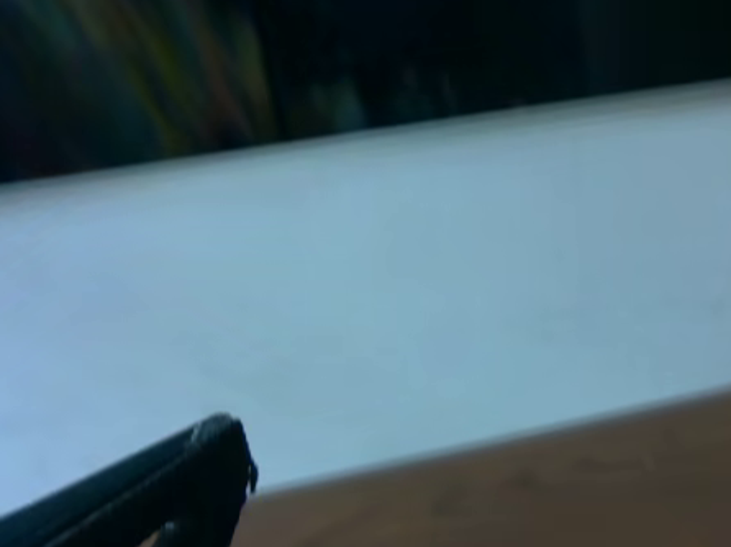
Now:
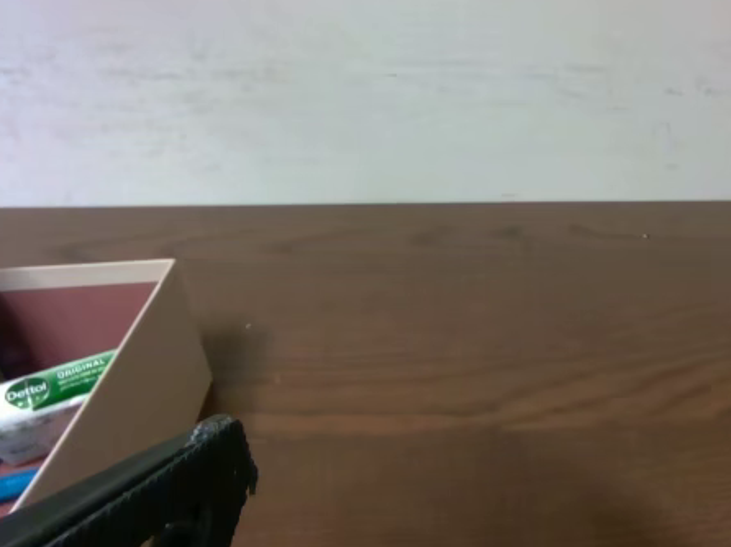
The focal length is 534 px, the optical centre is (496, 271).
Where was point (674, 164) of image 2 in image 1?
[660, 372]
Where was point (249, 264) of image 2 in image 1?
out of view
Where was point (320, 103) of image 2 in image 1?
[327, 388]
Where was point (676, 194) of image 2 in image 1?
[668, 397]
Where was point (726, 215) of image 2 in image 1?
[721, 412]
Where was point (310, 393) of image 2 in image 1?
out of view
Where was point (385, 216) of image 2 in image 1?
[400, 479]
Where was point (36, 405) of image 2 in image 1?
out of view
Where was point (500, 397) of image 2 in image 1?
out of view
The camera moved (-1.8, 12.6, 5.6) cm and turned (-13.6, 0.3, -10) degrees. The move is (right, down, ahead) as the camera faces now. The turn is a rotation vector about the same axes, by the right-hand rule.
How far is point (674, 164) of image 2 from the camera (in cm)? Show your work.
Match in image 1: (660, 372)
Lens distortion: small
Corrected for the turn = (660, 372) rotated by (13.6, -0.3, 10) degrees = (645, 271)
Shift in y = 271 - 164 = 107 px
Pixels from centre = 271 - 271 = 0 px
Depth = (focal length × move down - pixels from centre × move ahead) / shift = (534 × 12.6 - 0 × 5.6) / 107 = (6728.4 - 0) / 107 = 6728.4 / 107 = 62.9 cm
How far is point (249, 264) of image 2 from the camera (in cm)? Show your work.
Match in image 1: out of view, so can't triangulate
Depth ≈ 48.4 cm
